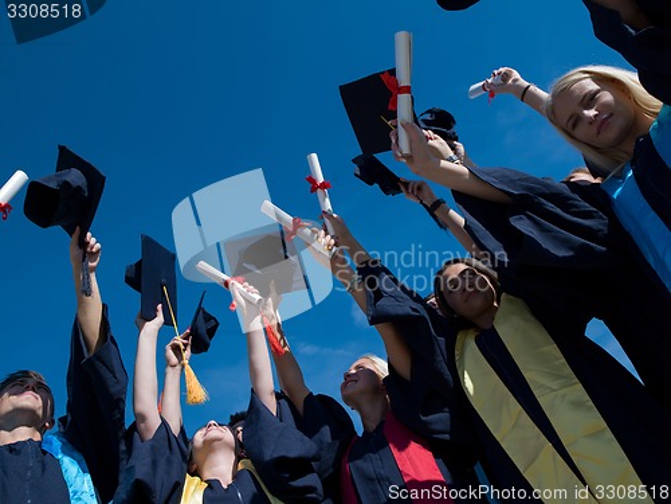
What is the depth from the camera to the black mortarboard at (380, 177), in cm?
356.4
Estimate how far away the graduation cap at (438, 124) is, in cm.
364.1
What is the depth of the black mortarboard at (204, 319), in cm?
381.8
